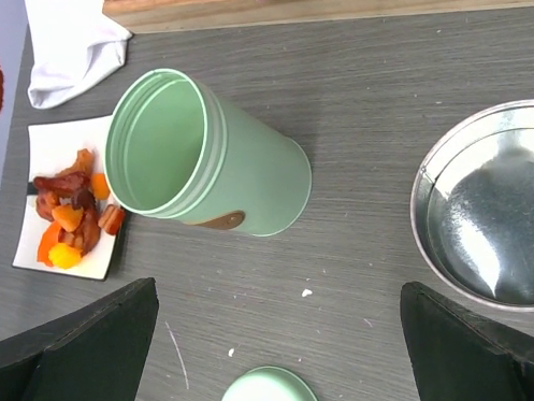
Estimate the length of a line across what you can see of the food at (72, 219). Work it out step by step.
True size: about 10.6 cm
Edge pixels: (48, 176), (90, 251)
Size in pixels = sqrt((90 - 48)^2 + (251 - 176)^2) = 86 px
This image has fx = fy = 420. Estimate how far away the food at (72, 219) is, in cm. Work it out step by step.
Distance = focal length * true size / size in pixels = 420 * 10.6 / 86 = 51.8 cm
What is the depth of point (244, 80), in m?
0.461
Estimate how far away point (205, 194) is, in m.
0.294
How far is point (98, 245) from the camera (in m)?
0.532
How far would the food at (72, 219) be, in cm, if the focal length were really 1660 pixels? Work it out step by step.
Distance = focal length * true size / size in pixels = 1660 * 10.6 / 86 = 204.6 cm
